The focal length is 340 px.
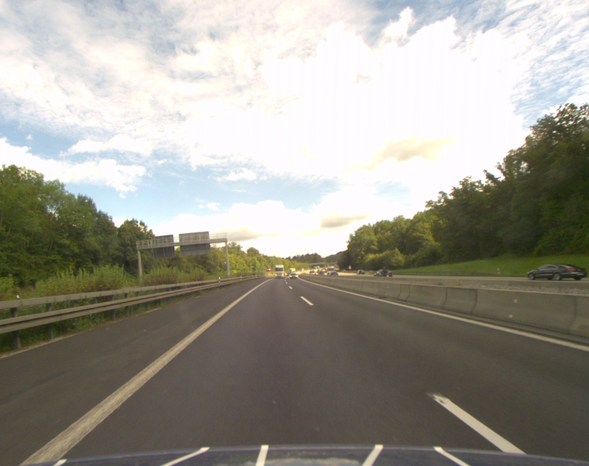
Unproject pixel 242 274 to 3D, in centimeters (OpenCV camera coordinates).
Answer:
(-1047, 815, 6354)

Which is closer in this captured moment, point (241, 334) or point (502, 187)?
point (241, 334)

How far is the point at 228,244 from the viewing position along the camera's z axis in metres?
58.3

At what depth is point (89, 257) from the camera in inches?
1781

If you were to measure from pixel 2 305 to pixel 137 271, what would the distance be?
6017 cm

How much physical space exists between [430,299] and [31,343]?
14.1 meters

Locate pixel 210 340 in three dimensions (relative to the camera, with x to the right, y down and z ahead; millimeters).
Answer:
(-2189, 2737, 8184)

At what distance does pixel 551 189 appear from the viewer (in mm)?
65320

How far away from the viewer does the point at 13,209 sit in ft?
109

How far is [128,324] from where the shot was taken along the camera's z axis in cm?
1135

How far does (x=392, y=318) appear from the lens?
11.4 meters

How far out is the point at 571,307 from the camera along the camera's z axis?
25.9 feet

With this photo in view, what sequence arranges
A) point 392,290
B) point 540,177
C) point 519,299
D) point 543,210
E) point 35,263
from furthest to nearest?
point 540,177, point 543,210, point 35,263, point 392,290, point 519,299

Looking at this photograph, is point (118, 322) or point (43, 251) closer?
point (118, 322)

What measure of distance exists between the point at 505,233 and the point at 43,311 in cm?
7179

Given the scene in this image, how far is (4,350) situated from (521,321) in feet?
43.2

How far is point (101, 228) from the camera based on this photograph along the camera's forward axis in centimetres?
4701

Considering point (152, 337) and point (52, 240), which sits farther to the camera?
point (52, 240)

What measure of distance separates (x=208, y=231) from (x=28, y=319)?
51.6m

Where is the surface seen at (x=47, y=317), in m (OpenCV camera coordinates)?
(-7.17, 2.42, 8.87)

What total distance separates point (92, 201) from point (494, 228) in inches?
3236

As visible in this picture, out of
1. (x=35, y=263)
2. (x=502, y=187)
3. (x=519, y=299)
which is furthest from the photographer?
(x=502, y=187)

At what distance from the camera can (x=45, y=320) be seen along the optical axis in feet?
27.0
